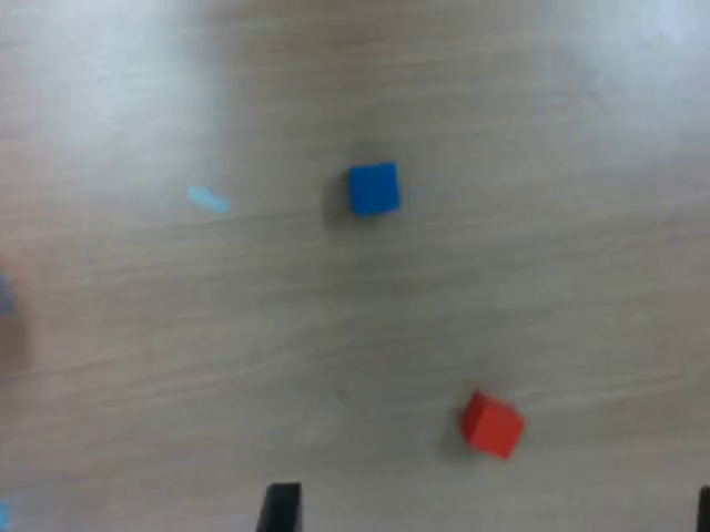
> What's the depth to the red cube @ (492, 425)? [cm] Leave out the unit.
38.6
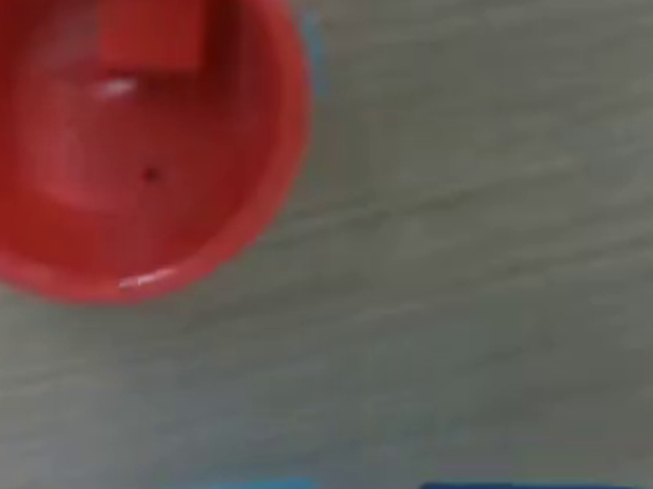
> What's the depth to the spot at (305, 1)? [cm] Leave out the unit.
38.1
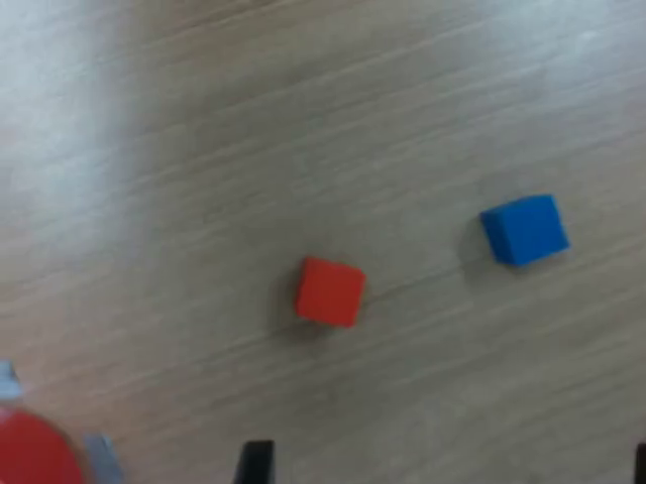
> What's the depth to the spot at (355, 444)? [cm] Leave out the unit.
29.4
